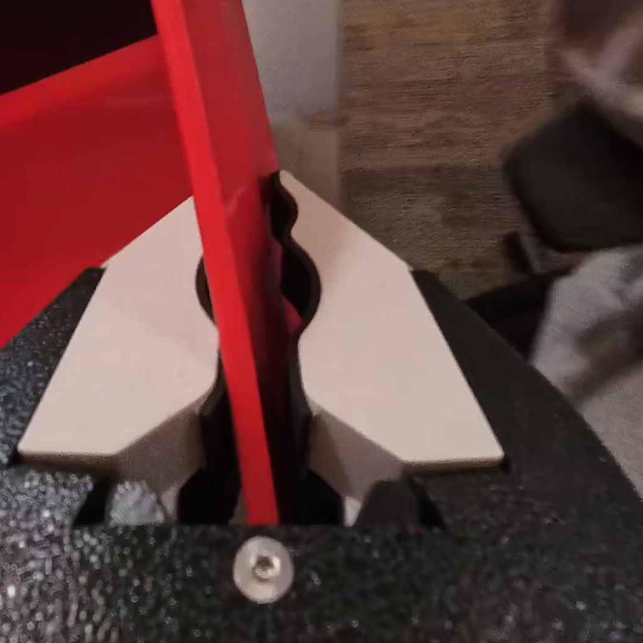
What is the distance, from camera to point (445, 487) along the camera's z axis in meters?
0.069

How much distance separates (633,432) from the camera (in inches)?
10.57

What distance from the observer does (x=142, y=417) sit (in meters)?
0.069

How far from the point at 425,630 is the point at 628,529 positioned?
29mm

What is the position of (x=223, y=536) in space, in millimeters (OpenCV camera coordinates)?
(-11, 22, 57)

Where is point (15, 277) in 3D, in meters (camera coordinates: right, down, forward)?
(-0.131, -0.019, 0.198)

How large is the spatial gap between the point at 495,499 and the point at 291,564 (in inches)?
1.05

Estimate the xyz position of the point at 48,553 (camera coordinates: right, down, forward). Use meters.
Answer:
(-0.028, 0.023, 0.053)

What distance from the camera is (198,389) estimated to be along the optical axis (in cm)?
7.3

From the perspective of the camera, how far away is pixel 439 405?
0.252 ft

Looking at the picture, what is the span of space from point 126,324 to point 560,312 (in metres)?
0.349

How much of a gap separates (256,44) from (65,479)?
255 millimetres

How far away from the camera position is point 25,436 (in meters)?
0.065

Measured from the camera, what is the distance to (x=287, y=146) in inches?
9.70

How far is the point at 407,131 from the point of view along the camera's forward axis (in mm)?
953

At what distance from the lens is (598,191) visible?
10.26 inches
